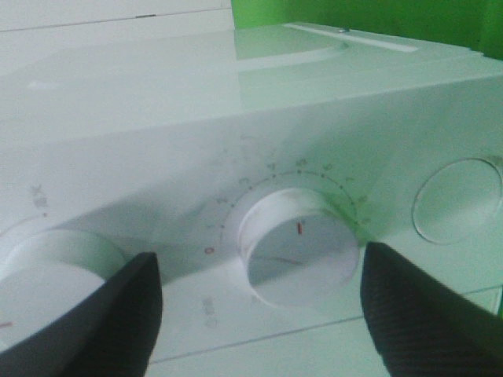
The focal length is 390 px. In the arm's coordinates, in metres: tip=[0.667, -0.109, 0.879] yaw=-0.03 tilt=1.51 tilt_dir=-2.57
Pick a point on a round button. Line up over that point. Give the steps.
Round button: pixel (457, 200)
Spot straight below the gripper: (256, 276)
Error right in the picture ≈ -0.023 m (as if seen from straight overhead; perspective puts the point's pixel right of the landing spot)
Error up in the picture ≈ -0.002 m
Picture right, in the arm's axes = (cos(yaw), sin(yaw)) = (cos(-0.03), sin(-0.03)) = (1.000, -0.030)
Picture up, in the arm's axes = (-sin(yaw), cos(yaw)) = (0.030, 1.000)
Move = error right × picture right + error up × picture up = -0.023 × (1.000, -0.030) + (-0.002) × (0.030, 1.000) = (-0.023, -0.001) m
New position = tip + move = (0.667, -0.109) + (-0.023, -0.001) = (0.644, -0.110) m
Length of the move = √((-0.023)² + (-0.001)²) = 0.023 m
Already lined up (within 0.02 m)? 0.023 ≥ 0.02, so no
